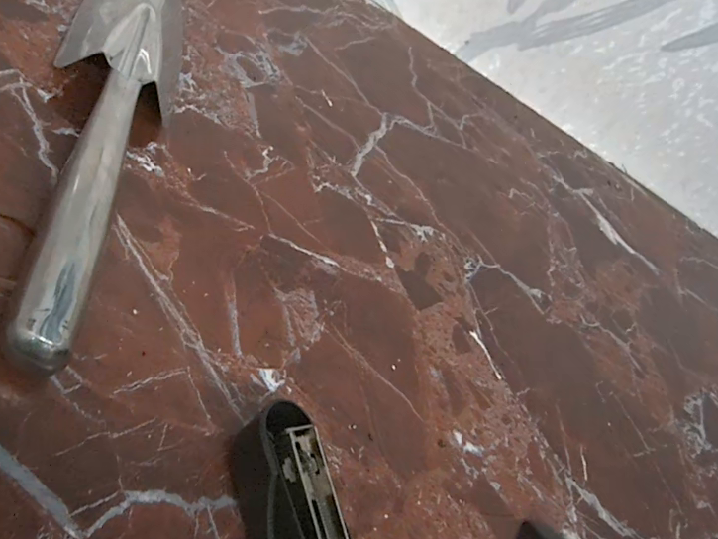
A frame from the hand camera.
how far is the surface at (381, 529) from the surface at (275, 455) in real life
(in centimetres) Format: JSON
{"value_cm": 7.4}
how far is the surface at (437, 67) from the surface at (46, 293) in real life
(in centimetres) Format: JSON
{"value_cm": 42.5}
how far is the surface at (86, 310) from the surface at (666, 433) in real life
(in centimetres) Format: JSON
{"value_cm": 39.3}
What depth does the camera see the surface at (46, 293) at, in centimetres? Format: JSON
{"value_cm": 20.6}
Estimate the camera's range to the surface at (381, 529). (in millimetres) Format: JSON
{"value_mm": 299}
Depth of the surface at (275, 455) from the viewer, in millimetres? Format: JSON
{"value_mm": 245}
